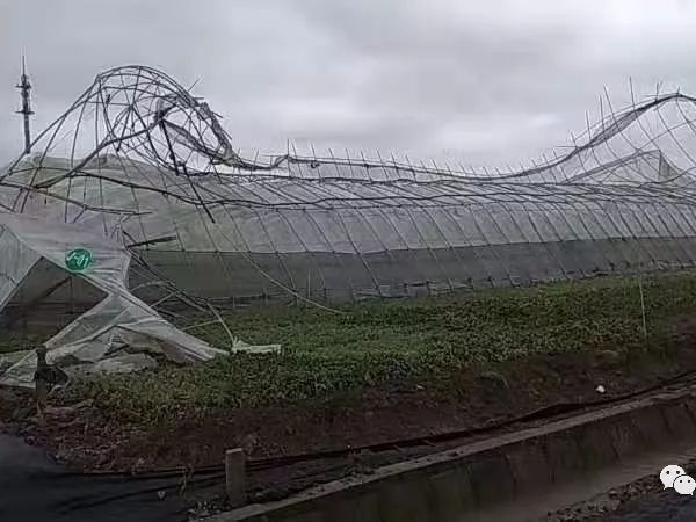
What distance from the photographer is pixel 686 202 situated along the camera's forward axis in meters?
26.1

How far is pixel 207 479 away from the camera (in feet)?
23.4

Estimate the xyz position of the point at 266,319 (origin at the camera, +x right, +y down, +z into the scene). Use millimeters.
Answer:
(-1228, 880, 14223)

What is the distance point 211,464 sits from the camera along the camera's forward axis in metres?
7.39

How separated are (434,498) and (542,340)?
4226 millimetres

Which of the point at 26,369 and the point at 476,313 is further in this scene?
the point at 476,313

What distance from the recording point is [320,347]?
1095 cm

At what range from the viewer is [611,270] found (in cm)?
2182

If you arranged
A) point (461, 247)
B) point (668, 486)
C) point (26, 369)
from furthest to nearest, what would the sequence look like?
point (461, 247)
point (26, 369)
point (668, 486)

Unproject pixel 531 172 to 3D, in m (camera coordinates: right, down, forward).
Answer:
(5.53, -2.67, 28.33)

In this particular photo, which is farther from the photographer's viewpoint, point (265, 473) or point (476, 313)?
point (476, 313)

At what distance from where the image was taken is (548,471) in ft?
26.4

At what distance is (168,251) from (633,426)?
9187 millimetres

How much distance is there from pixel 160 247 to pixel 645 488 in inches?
409

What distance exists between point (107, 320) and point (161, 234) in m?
5.47

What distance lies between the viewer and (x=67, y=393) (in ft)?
30.0

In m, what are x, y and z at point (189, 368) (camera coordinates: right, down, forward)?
(-1.64, 1.11, 9.82)

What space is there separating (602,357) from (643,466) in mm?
2438

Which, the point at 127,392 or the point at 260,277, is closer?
the point at 127,392

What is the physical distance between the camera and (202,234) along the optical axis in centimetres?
1654

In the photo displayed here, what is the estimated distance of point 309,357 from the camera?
9851mm

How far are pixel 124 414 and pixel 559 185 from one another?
761 inches

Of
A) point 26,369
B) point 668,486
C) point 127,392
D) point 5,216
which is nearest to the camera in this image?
point 668,486
